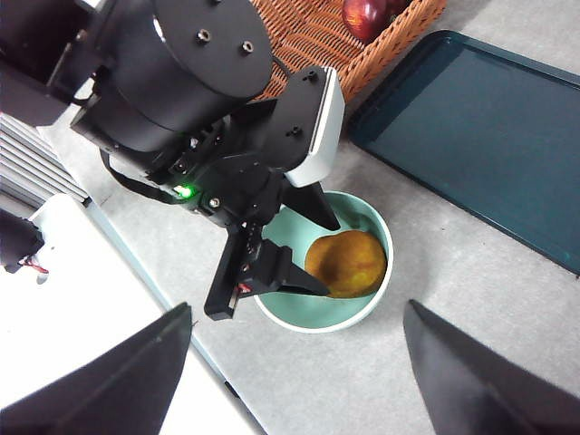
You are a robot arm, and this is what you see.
> how far is the flat dark teal rectangular tray @ x=481, y=127 from the spot at x=234, y=61 in real life
Give it in inches.
11
> What's the camera's distance to the flat dark teal rectangular tray @ x=481, y=127? Give it in inches.
15
> How far does the spot at x=150, y=410 lie from the point of view of this shot? Give it in inches.
4
